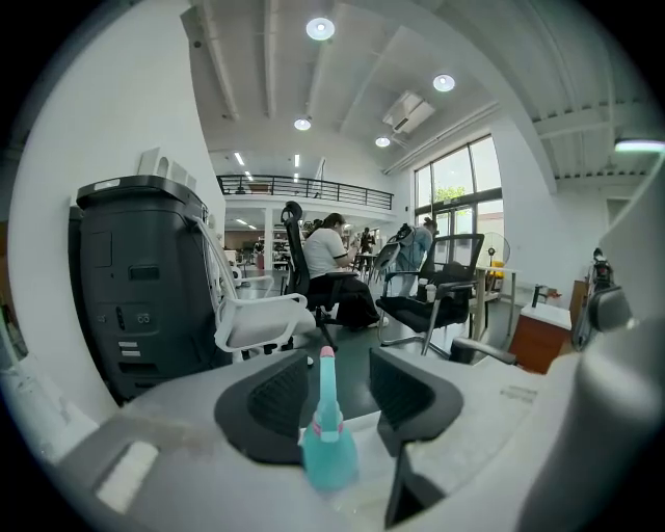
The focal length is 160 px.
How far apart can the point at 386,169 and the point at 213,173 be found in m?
5.453

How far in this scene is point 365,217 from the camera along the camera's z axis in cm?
546.2

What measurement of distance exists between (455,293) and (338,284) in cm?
78.5

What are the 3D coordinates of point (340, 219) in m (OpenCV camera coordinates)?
(0.045, -0.416, 1.308)

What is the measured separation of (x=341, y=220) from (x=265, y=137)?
535.5cm

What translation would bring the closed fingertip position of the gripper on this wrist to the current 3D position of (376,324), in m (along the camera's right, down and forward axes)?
(0.422, 0.532, 1.431)

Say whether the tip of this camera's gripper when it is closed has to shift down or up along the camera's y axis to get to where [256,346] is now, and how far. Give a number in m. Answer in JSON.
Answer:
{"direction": "down", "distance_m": 0.283}

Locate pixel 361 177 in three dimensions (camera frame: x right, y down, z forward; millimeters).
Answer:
(944, -3307, 5173)

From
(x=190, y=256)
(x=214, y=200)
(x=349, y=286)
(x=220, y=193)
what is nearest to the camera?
(x=190, y=256)

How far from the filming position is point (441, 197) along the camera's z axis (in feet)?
12.999

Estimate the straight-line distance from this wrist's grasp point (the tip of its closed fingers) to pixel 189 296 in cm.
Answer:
67.6

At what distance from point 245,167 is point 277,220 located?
2.476m

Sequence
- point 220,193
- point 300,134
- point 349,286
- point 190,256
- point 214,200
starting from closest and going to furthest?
point 190,256 < point 349,286 < point 214,200 < point 220,193 < point 300,134

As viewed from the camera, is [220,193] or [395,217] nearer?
[220,193]

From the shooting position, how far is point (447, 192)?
12.284 feet

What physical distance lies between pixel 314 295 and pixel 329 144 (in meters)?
5.661

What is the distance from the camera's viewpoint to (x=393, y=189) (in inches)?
215.23

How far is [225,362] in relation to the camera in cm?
67.6

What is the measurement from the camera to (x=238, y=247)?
5037 mm

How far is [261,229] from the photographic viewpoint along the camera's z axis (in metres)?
5.319

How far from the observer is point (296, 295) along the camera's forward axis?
2.136ft

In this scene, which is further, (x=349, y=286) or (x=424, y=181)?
(x=424, y=181)

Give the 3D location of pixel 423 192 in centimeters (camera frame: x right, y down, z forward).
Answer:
(297.9, -255.2, 458.2)

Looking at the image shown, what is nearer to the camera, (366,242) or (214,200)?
(214,200)

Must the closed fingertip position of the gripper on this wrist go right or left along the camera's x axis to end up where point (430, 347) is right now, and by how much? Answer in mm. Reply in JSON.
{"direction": "right", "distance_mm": 832}

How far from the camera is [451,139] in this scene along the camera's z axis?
2.878 m

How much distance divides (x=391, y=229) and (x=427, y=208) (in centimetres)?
157.4
